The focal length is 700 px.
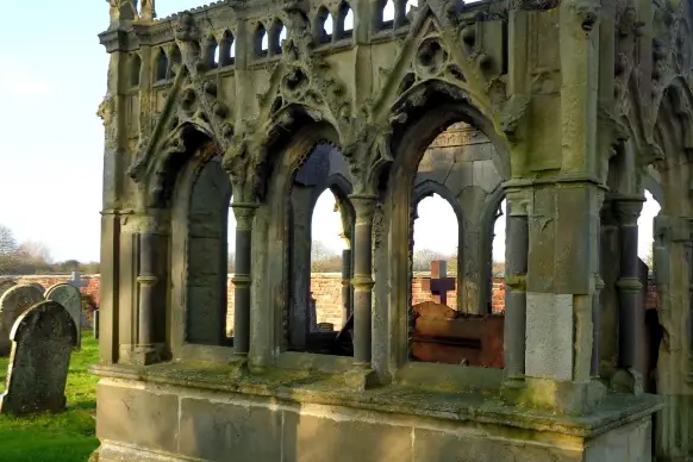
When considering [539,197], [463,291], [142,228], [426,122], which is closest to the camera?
[539,197]

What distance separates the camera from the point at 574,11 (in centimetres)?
458

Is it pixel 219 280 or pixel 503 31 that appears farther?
pixel 219 280

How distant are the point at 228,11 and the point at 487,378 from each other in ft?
13.6

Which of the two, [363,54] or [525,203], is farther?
[363,54]

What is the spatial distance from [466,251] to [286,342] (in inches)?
198

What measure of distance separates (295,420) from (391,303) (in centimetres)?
126

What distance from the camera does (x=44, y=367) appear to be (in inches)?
414

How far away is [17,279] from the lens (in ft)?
112

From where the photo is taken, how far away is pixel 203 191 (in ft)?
24.2

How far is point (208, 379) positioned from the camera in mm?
6327

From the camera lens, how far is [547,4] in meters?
4.93

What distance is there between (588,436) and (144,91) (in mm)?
5497

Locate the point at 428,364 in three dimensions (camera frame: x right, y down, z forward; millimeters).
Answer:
(632, 1038, 5375)

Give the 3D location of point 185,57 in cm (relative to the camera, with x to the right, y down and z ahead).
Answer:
(-153, -165, 694)

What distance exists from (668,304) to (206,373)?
4.50 meters

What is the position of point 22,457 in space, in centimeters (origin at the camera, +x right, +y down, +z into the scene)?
(-356, 250, 786)

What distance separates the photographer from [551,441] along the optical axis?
4343 mm

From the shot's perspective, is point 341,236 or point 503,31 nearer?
point 503,31

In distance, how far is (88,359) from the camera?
56.3 ft

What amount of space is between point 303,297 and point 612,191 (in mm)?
4082

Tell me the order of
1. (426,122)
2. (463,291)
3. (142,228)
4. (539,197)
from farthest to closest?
(463,291), (142,228), (426,122), (539,197)

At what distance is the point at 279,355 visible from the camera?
633 cm
